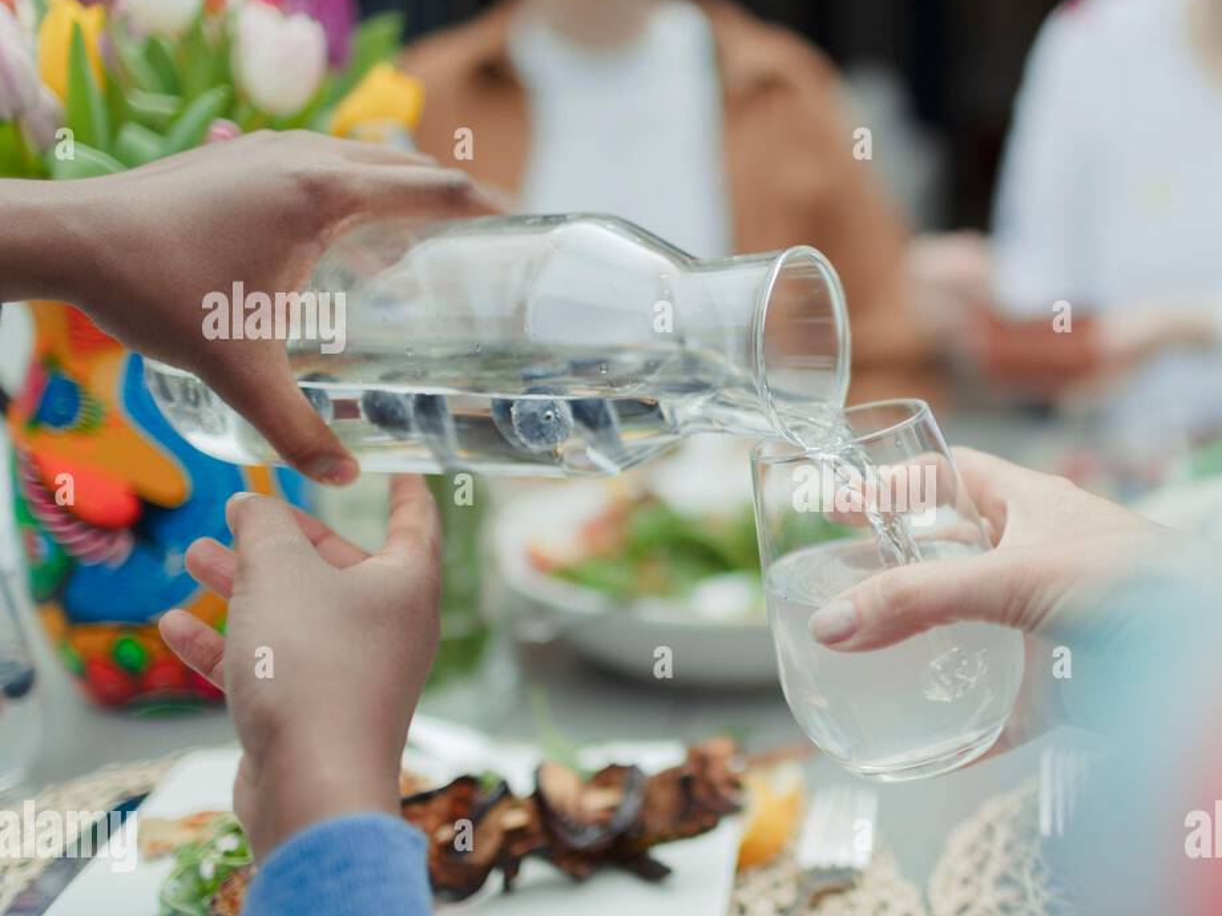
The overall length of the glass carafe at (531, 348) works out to 23 centimeters.
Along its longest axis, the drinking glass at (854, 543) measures 12 centimeters.
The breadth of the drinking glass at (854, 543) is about 7 centimeters.
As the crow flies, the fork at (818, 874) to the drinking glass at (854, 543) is 15 centimeters.
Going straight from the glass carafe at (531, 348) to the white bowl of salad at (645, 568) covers 29 centimeters.
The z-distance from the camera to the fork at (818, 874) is 75 centimeters.
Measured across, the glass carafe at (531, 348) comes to 8 centimeters.
